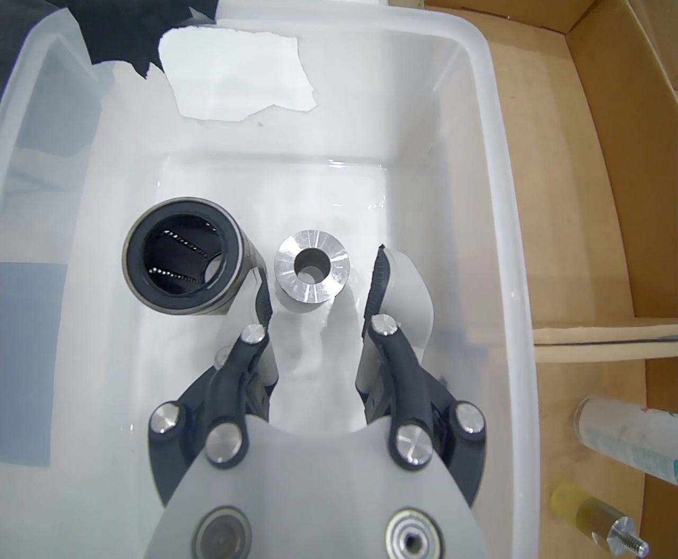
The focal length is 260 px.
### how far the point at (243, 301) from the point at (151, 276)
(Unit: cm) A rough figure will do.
4

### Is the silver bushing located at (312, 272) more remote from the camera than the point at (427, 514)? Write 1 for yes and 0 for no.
1

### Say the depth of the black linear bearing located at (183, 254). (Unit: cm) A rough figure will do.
14

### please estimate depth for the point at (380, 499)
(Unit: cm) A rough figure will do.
5

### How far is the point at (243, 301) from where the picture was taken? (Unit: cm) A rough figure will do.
11

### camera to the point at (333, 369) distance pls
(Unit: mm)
169

